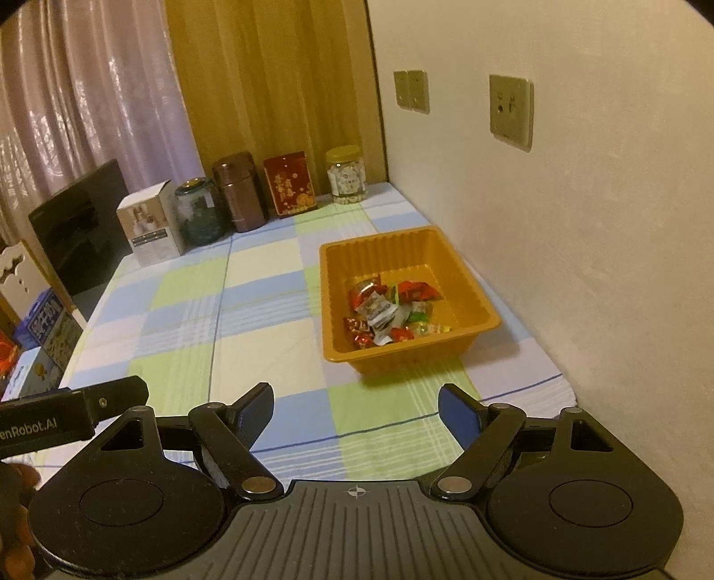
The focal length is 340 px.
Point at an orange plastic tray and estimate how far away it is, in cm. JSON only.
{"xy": [420, 254], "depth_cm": 58.5}
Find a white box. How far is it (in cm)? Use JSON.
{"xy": [147, 212], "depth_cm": 69.0}
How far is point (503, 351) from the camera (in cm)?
42.2
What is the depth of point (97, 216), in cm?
80.9
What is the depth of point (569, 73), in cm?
21.6
